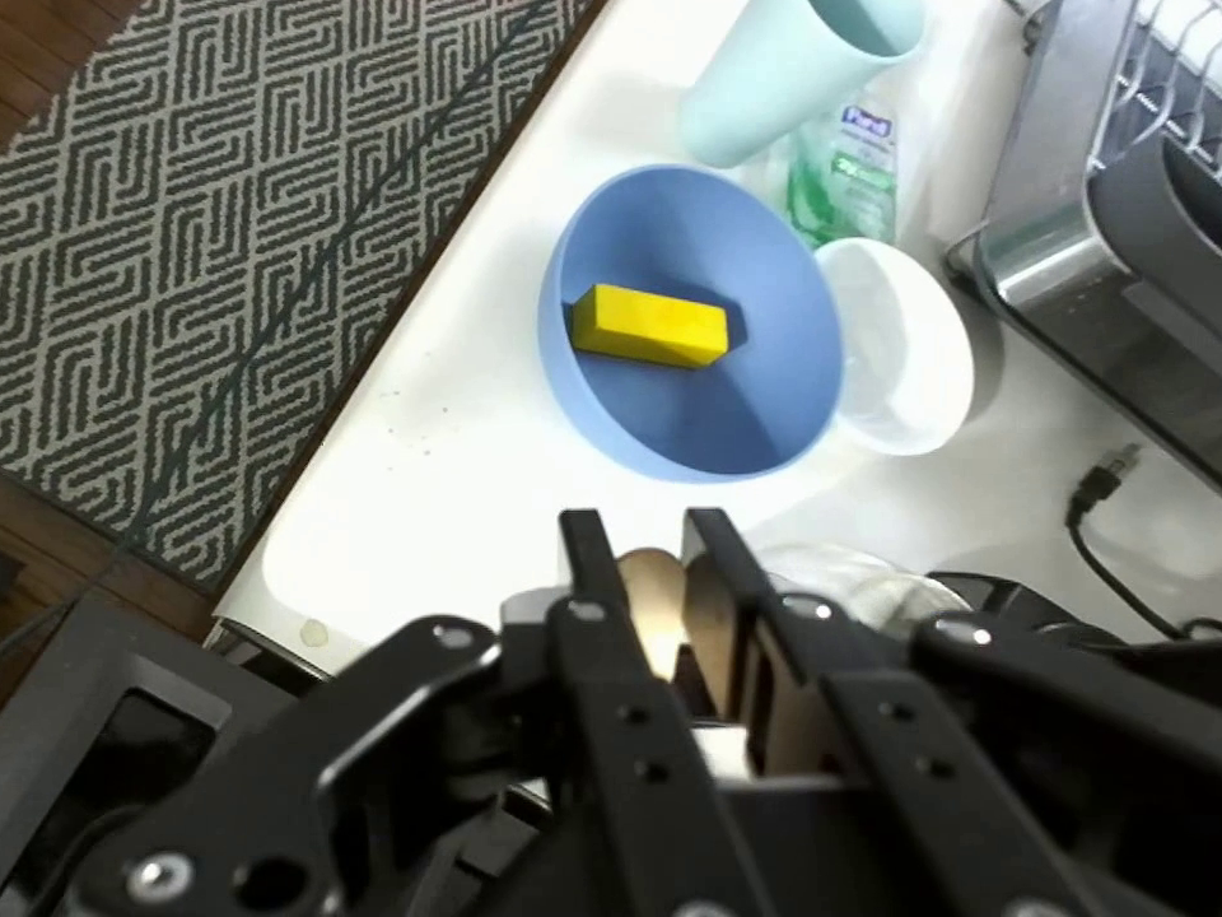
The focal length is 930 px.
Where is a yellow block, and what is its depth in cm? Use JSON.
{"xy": [638, 326], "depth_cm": 49.3}
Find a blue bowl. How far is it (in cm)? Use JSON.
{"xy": [671, 233], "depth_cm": 51.3}
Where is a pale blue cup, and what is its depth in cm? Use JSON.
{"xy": [802, 52], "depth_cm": 47.2}
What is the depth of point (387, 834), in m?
0.110
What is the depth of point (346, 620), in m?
0.429
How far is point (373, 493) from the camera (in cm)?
44.9
